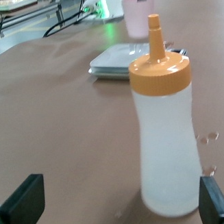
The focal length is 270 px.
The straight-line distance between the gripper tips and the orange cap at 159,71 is 3.5 inches.
